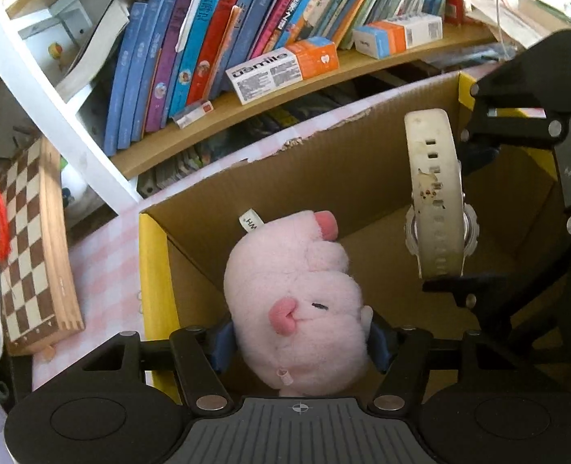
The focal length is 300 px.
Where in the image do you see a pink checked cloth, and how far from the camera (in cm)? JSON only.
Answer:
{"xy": [102, 253], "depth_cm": 35.0}

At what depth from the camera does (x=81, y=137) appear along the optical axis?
0.293 meters

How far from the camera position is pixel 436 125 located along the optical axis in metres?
0.118

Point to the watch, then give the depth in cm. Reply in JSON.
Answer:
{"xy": [435, 204], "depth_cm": 11.4}

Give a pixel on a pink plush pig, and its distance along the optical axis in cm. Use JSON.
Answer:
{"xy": [297, 306], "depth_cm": 11.3}

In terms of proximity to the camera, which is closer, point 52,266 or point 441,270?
point 441,270

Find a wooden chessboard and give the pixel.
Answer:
(29, 245)

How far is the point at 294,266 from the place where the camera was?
0.436 ft

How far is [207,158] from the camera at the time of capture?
44.6 centimetres

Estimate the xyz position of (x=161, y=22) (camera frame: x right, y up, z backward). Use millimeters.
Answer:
(-164, 272, -300)

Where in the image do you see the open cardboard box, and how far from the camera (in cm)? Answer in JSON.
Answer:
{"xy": [301, 180], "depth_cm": 19.0}

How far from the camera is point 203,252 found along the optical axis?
0.668 feet

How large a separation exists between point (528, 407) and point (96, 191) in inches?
17.49

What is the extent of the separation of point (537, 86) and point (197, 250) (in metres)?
0.218

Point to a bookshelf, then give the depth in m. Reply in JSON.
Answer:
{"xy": [220, 42], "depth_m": 0.345}

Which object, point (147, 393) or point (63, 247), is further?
point (63, 247)

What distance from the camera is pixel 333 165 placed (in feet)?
0.625

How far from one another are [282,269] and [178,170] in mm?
362

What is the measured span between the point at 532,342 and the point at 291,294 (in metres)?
0.099

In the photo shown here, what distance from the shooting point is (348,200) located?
21.9 centimetres

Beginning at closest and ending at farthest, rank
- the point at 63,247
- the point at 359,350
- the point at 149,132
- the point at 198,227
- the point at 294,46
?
1. the point at 359,350
2. the point at 198,227
3. the point at 63,247
4. the point at 294,46
5. the point at 149,132

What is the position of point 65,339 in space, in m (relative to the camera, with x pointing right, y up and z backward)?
(-0.274, -0.129, -0.283)

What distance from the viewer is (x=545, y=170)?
12.8 cm
